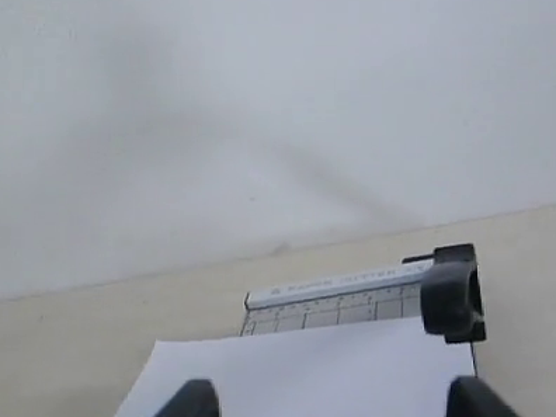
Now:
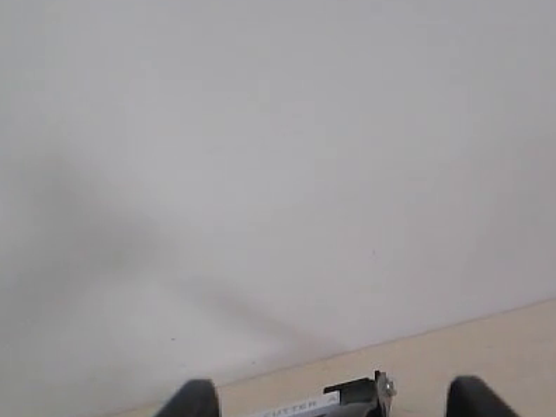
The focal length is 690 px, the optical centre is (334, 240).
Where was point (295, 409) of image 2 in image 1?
[374, 275]
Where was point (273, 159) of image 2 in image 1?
[369, 14]
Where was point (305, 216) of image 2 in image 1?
[397, 80]
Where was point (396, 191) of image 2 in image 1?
[499, 58]
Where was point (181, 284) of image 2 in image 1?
[265, 144]
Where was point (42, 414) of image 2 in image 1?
[126, 261]
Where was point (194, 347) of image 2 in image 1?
[273, 209]
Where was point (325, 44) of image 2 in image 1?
out of view
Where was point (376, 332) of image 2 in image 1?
[460, 208]
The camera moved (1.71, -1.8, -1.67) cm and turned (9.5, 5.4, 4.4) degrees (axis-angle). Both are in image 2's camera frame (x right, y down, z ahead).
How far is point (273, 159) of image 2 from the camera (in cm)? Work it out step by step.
Same point in image 1: (369, 14)
Lens distortion: small
With the camera's turn undone = (369, 14) rotated by (-9.5, -5.4, -4.4) degrees = (291, 136)
Parallax in y = 136 − 159 = -23 px
Pixels from centre = 136 − 240 = -104 px
Depth = (focal length × move down − pixels from centre × move ahead) / parallax = (690 × (-1.8) − (-104) × (-1.67)) / (-23) = (-1242 − 173.68) / (-23) = -1415.68 / (-23) = 61.6 cm
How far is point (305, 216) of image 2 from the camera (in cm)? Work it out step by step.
Same point in image 1: (397, 80)
Lens distortion: small
With the camera's turn undone = (397, 80) rotated by (-9.5, -5.4, -4.4) degrees = (323, 196)
Parallax in y = 196 − 216 = -20 px
Pixels from centre = 196 − 240 = -44 px
Depth = (focal length × move down − pixels from centre × move ahead) / parallax = (690 × (-1.8) − (-44) × (-1.67)) / (-20) = (-1242 − 73.48) / (-20) = -1315.48 / (-20) = 65.8 cm
